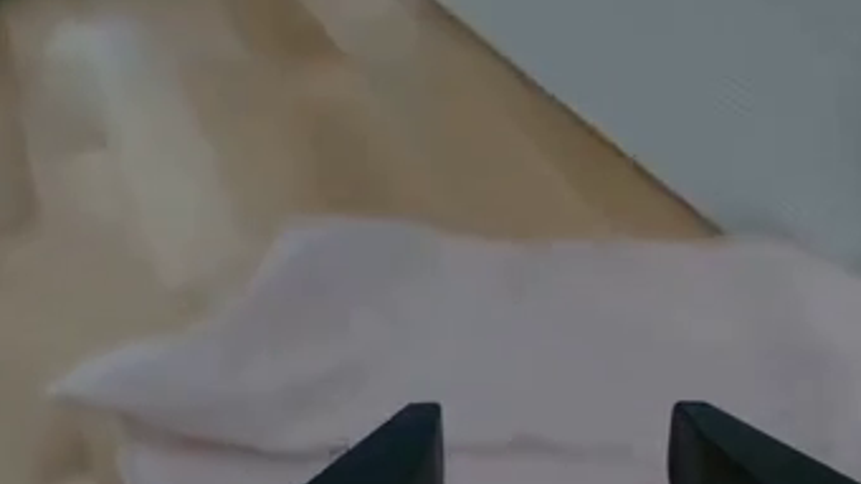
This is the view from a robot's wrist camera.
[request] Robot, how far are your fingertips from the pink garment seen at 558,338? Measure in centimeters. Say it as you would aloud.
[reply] Eighteen centimetres
